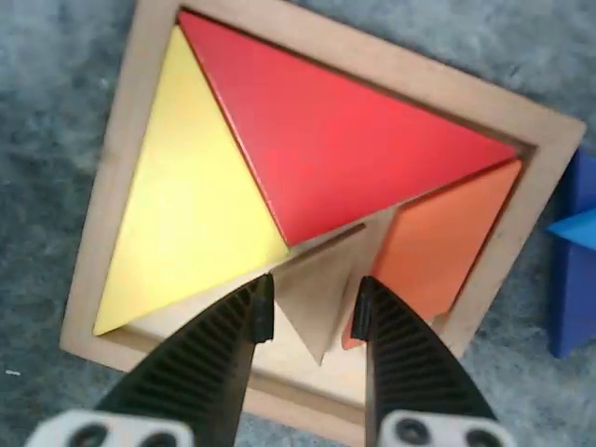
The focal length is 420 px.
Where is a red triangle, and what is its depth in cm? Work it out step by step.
Location: (338, 151)
Opposite edges: (283, 234), (348, 79)
Size in the image = sqrt((348 - 283)**2 + (234 - 79)**2) = 168 px
Physical size ~ 4.6 cm
Distance from the camera = focal length * physical size / size in the image = 420 * 4.6 / 168 = 11.5 cm
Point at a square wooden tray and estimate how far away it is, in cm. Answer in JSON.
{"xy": [545, 137], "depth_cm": 11.3}
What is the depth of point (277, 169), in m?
0.118
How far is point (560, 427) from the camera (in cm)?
14.6
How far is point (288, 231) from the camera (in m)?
0.122
